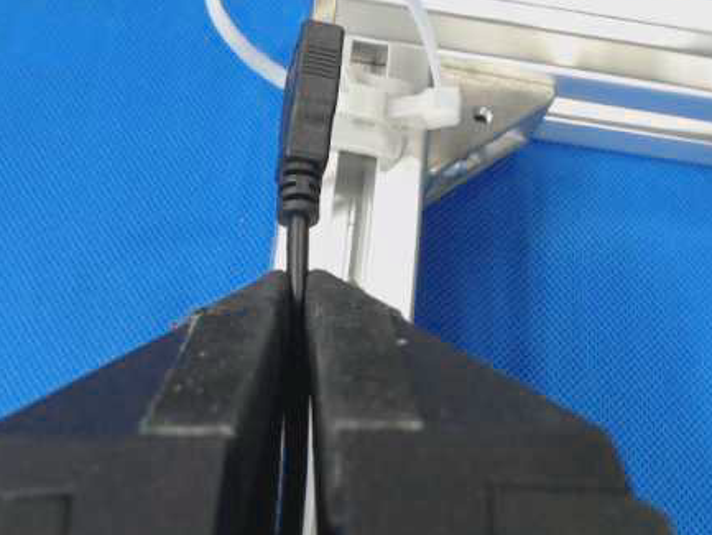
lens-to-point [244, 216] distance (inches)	9.5
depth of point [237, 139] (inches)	9.8
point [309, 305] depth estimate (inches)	5.6
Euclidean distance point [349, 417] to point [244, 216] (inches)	5.7
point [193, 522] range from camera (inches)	3.2
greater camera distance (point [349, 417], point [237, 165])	point [237, 165]
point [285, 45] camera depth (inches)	10.2
